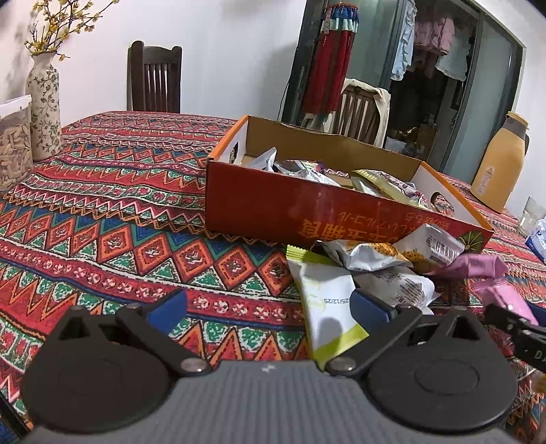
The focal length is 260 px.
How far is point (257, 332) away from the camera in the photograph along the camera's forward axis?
159 millimetres

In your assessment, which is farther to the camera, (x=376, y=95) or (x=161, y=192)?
(x=376, y=95)

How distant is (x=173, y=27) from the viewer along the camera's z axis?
801 millimetres

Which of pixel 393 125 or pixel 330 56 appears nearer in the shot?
pixel 330 56

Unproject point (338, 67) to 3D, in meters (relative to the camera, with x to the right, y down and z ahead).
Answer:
(0.402, -0.930, 1.239)

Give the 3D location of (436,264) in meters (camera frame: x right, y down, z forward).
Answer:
(0.140, 0.030, 0.179)

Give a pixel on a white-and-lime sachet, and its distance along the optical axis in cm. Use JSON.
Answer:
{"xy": [329, 307], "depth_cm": 16.2}

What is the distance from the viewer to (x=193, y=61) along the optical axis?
118.8 cm

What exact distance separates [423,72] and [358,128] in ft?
7.449

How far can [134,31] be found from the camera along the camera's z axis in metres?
0.560

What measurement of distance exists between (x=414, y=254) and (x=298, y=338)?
0.118 meters

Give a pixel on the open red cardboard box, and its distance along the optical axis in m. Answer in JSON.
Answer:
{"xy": [290, 208], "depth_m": 0.214}

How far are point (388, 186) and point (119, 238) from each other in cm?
31.1

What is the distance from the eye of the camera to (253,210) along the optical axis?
21.8 centimetres

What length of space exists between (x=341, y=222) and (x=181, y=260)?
0.458 feet

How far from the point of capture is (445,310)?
0.198 meters

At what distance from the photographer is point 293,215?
21.8 centimetres

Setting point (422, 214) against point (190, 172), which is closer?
point (422, 214)

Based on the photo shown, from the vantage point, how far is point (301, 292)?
17.4cm
